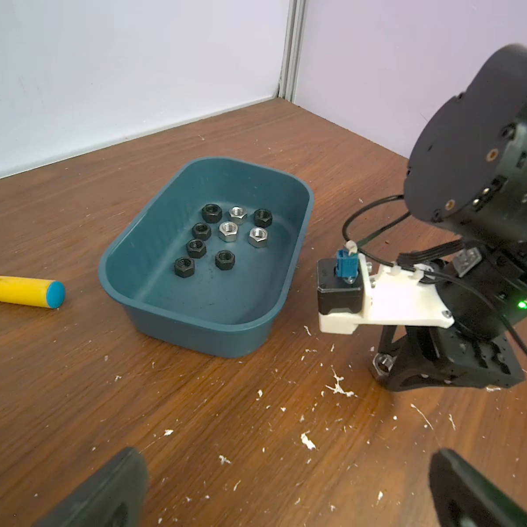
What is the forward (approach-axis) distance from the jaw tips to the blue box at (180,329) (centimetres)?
14.0 cm
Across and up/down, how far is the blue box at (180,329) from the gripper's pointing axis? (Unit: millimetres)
left 85 mm and down 51 mm
